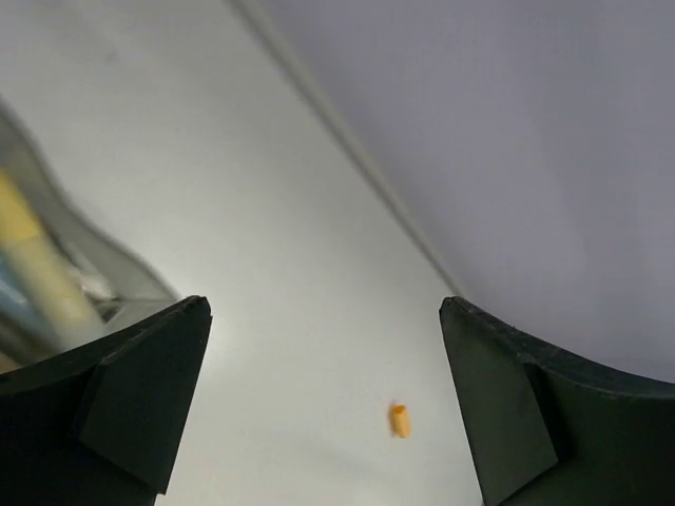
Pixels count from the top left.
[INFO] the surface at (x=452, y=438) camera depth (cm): 72.6
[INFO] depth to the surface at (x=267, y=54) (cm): 42.4
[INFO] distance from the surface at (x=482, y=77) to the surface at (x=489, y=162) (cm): 12.6
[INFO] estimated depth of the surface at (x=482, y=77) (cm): 43.5
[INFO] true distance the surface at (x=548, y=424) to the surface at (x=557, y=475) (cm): 0.9
